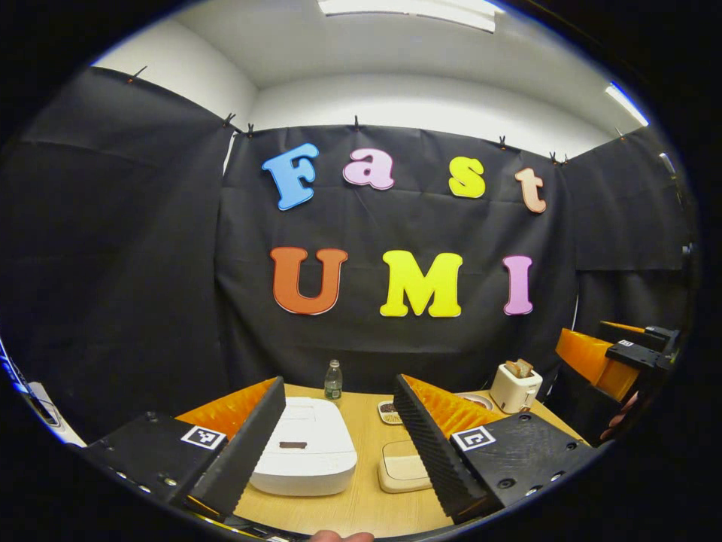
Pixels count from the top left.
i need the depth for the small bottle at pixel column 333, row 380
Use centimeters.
66.8 centimeters
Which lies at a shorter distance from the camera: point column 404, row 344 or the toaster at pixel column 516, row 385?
The toaster at pixel column 516, row 385
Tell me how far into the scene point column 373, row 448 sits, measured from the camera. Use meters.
0.449 meters
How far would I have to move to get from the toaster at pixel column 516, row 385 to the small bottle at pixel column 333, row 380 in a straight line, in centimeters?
56.9 centimeters
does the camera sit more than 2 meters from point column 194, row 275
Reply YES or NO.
NO
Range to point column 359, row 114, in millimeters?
1004 millimeters
